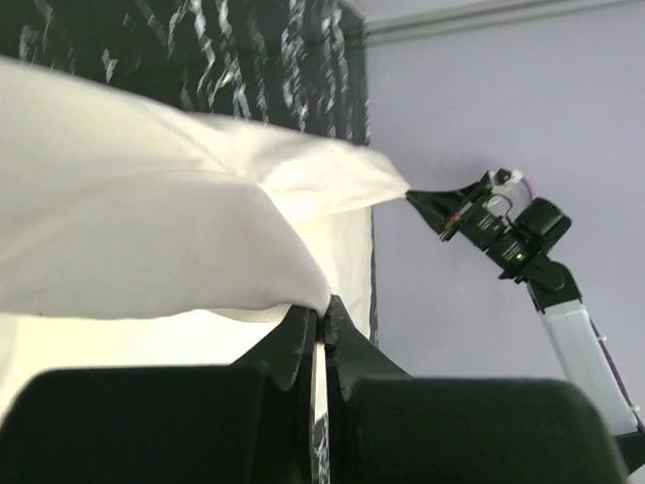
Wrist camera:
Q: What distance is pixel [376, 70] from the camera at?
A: 73.3 cm
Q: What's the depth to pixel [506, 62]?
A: 64.5 cm
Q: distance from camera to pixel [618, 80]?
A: 59.2 cm
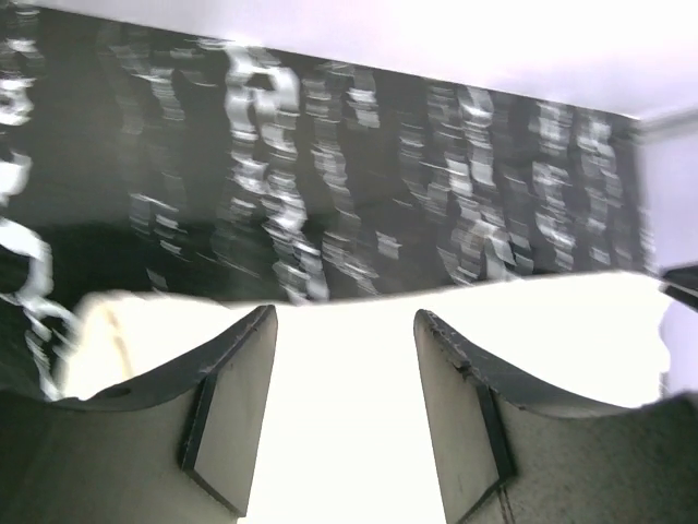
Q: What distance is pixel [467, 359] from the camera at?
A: 9.8 cm
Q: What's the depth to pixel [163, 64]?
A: 22.7 cm
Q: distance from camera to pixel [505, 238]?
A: 40.2 cm
